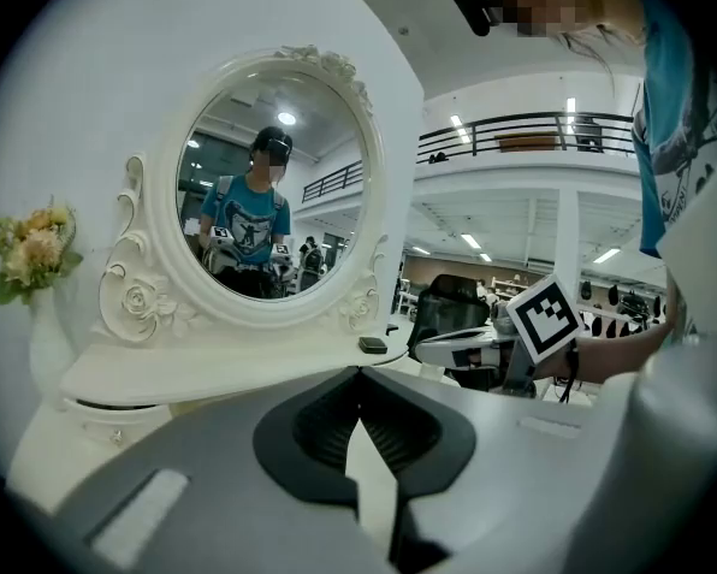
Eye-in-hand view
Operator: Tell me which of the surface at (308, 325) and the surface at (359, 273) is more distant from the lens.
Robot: surface at (359, 273)
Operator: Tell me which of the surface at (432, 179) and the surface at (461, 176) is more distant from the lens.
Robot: surface at (432, 179)
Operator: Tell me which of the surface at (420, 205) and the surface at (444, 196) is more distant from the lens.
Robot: surface at (420, 205)
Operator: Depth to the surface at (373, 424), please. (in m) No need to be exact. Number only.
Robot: 0.1
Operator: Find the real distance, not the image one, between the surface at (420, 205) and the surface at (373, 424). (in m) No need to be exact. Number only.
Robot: 3.8
